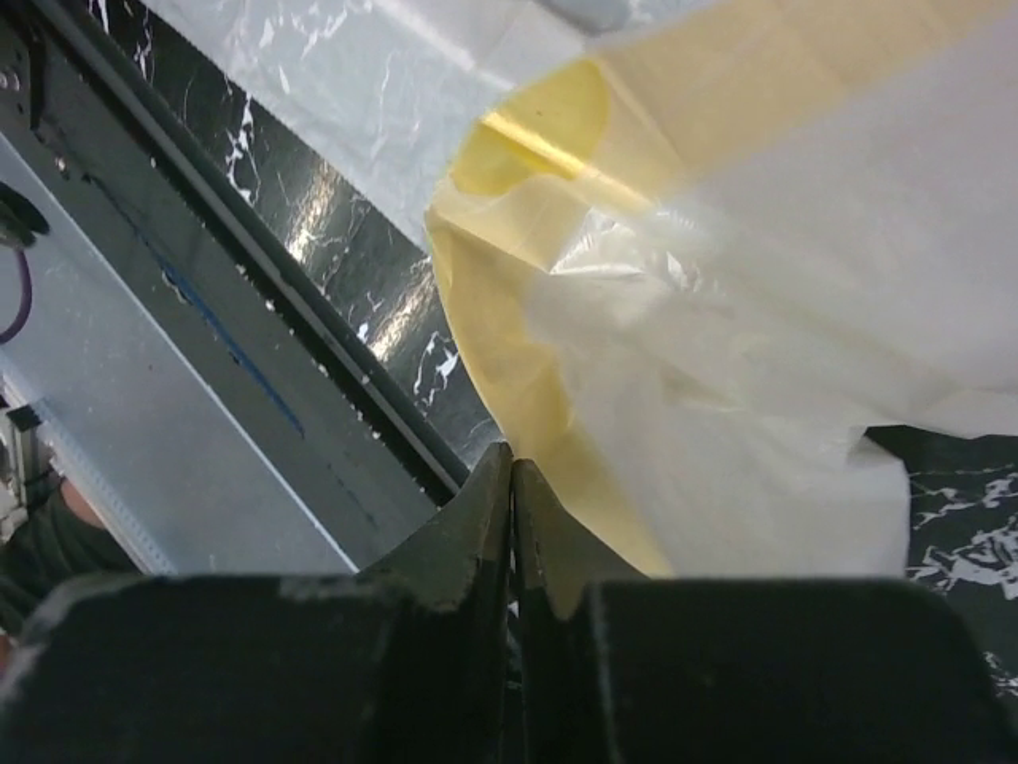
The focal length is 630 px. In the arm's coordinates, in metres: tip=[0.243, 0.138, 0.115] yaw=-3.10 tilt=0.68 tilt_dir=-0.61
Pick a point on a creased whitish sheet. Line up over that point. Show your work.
Creased whitish sheet: pixel (384, 83)
Where the gripper would land: (670, 324)
Error right in the picture ≈ -0.131 m
Error up in the picture ≈ 0.081 m
Picture right, in the arm's axes = (cos(yaw), sin(yaw)) = (cos(-3.10), sin(-3.10)) = (-0.999, -0.042)
Picture up, in the arm's axes = (-sin(yaw), cos(yaw)) = (0.042, -0.999)
Move = error right × picture right + error up × picture up = -0.131 × (-0.999, -0.042) + 0.081 × (0.042, -0.999) = (0.134, -0.075) m
Goal = tip + move = (0.243, 0.138) + (0.134, -0.075) = (0.377, 0.063) m
Length of the move = √(0.134² + (-0.075)²) = 0.154 m
Lined up before the move (within 0.02 m)? 0.154 ≥ 0.02, so no
